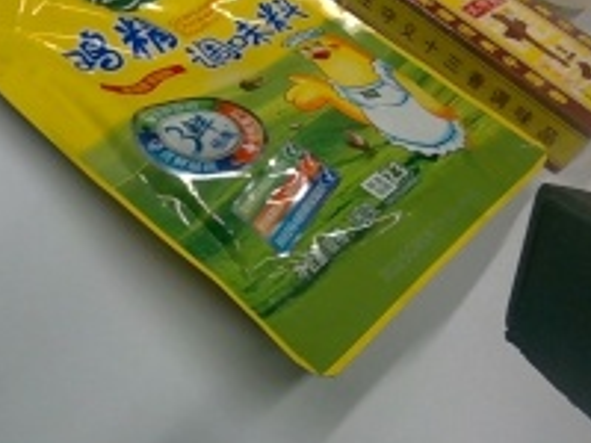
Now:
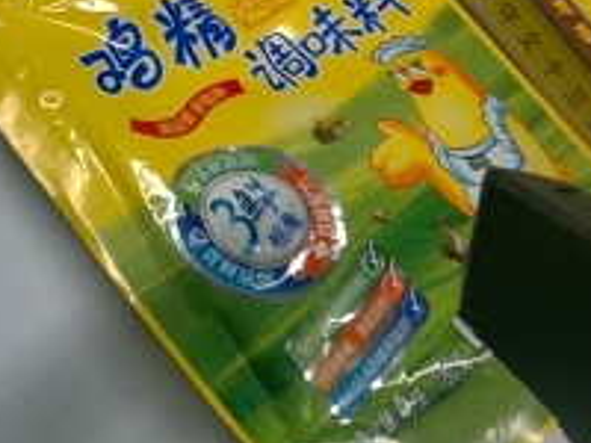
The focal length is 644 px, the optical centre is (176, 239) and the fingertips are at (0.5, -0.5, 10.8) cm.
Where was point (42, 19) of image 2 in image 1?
[32, 33]
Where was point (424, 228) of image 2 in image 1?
[330, 132]
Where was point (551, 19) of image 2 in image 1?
[416, 9]
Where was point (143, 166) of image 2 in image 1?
[112, 110]
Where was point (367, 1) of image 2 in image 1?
[276, 13]
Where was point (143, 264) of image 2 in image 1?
[117, 169]
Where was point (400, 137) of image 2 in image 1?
[306, 83]
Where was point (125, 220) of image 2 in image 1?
[100, 141]
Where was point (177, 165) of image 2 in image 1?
[138, 108]
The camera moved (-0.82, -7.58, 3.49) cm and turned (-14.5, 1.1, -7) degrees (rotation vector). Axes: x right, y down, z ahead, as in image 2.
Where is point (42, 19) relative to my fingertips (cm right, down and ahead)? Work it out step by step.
Match in image 1: (32, 33)
Lens distortion: small
Corrected for the turn = (32, 33) rotated by (14.5, -1.1, 7) degrees = (40, -188)
Parallax in y = -188 - 19 = -207 px
Pixels from centre = -188 - 239 = -427 px
Depth = (focal length * move down - pixels from centre * move ahead) / parallax = (644 * (-7.58) - (-427) * 3.49) / (-207) = (-4881.52 - (-1490.23)) / (-207) = -3391.29 / (-207) = 16.4 cm
Right of the camera = (x - centre x) * depth / focal length = (42 - 176) * 16.4 / 644 = -3.4 cm
Down from the camera = (y - centre y) * depth / focal length = (19 - 239) * 16.4 / 644 = -5.6 cm
Offset = (right, down, depth) - fingertips = (-3.4, -5.6, 16.4) - (0.5, -0.5, 10.8) = (-3.9, -5.1, 5.6) cm
If I closed now, would that point be between the fingertips? no
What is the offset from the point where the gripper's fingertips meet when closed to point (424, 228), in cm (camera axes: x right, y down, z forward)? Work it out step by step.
Match in image 1: (330, 132)
Lens distortion: small
Corrected for the turn = (330, 132) rotated by (14.5, -1.1, 7) degrees = (351, -24)
Parallax in y = -24 - 228 = -252 px
Pixels from centre = -24 - 239 = -263 px
Depth = (focal length * move down - pixels from centre * move ahead) / parallax = (644 * (-7.58) - (-263) * 3.49) / (-252) = (-4881.52 - (-917.87)) / (-252) = -3963.65 / (-252) = 15.7 cm
Right of the camera = (x - centre x) * depth / focal length = (424 - 176) * 15.7 / 644 = 6.0 cm
Down from the camera = (y - centre y) * depth / focal length = (228 - 239) * 15.7 / 644 = -0.3 cm
Offset = (right, down, depth) - fingertips = (6.0, -0.3, 15.7) - (0.5, -0.5, 10.8) = (5.5, 0.2, 4.9) cm
If I closed now, would that point be between the fingertips? no
